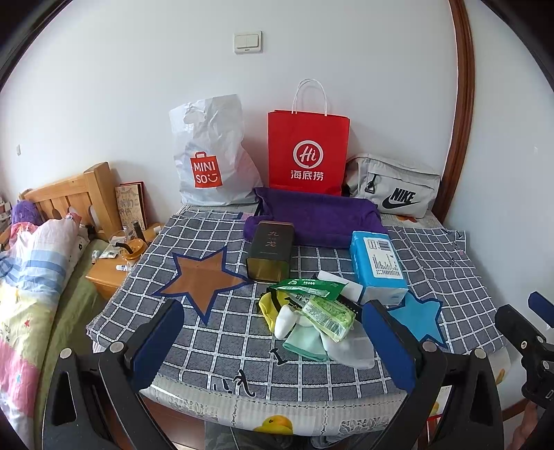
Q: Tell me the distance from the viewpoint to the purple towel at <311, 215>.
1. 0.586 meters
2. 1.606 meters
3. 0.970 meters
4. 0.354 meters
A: 1
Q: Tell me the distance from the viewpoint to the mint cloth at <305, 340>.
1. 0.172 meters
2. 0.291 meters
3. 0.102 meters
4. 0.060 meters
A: 2
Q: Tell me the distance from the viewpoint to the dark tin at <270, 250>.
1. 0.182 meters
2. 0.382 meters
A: 2
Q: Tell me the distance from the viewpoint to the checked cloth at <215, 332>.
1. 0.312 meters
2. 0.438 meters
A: 1
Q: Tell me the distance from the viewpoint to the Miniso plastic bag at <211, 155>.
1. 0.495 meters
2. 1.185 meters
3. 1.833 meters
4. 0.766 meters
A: 1
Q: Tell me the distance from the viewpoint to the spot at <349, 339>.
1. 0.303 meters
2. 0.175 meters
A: 1
